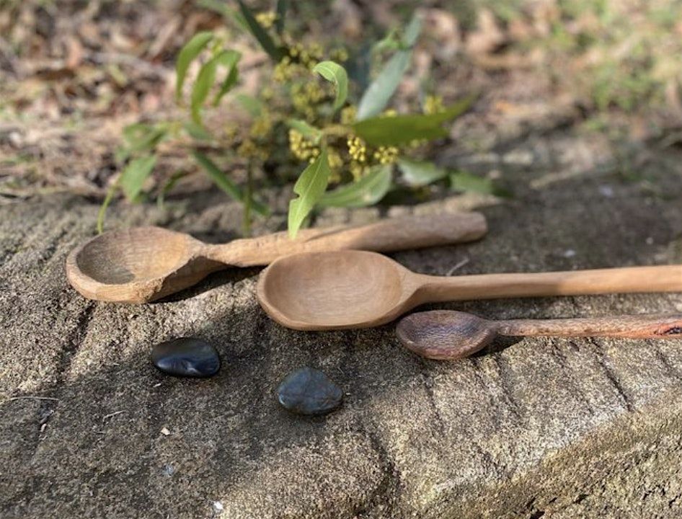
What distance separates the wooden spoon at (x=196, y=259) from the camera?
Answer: Around 56.3 centimeters.
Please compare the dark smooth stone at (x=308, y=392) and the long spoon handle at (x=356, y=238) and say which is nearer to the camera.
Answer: The dark smooth stone, it seems.
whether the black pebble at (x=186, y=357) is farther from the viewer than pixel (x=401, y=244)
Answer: no
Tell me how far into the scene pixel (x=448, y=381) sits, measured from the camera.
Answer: Around 53.0 centimeters.
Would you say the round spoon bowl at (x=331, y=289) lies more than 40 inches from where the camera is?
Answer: no
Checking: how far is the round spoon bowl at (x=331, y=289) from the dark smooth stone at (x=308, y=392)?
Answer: Looks like 8.0 centimeters.
